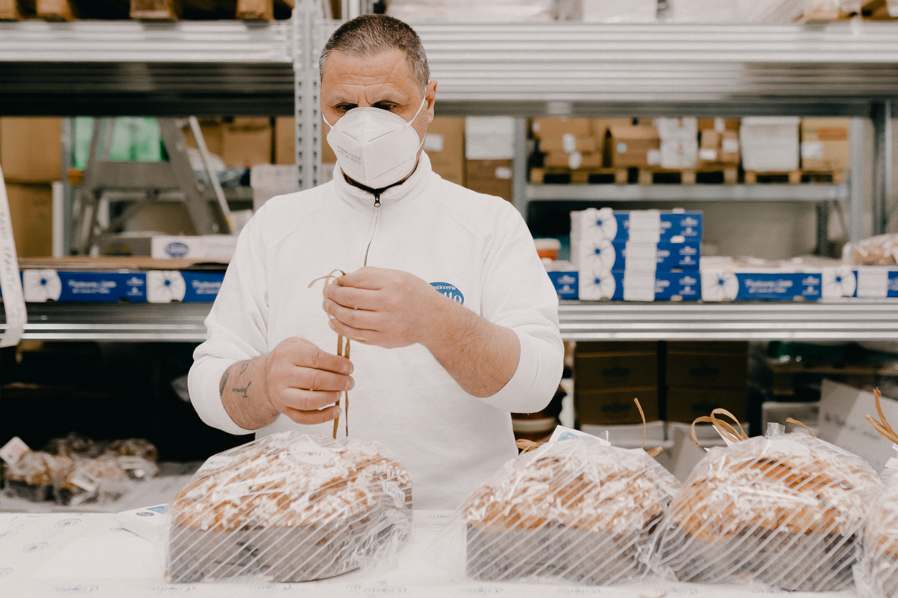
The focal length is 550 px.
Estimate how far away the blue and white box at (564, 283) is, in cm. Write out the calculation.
Edge pixels: (547, 274), (578, 274)
Real size ≈ 8.7 cm
Size in pixels = 578 - 547 = 31 px
Distance = focal length · real size / size in pixels = 550 · 8.7 / 31 = 154.4 cm
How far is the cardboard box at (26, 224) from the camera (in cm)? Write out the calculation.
Edge pixels: (28, 184), (28, 257)
Real size ≈ 31.7 cm
Size in pixels = 257 - 184 = 73 px
Distance = focal length · real size / size in pixels = 550 · 31.7 / 73 = 238.8 cm
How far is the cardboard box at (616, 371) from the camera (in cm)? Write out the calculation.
Edge pixels: (574, 370), (657, 367)
Real size ≈ 32.6 cm
Size in pixels = √((657 - 574)² + (370 - 367)²) = 83 px
Distance = focal length · real size / size in pixels = 550 · 32.6 / 83 = 216.0 cm
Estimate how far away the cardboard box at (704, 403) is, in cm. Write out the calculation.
Edge pixels: (666, 404), (746, 408)
Real size ≈ 31.9 cm
Size in pixels = √((746 - 666)² + (408 - 404)²) = 80 px
Distance = focal length · real size / size in pixels = 550 · 31.9 / 80 = 219.3 cm
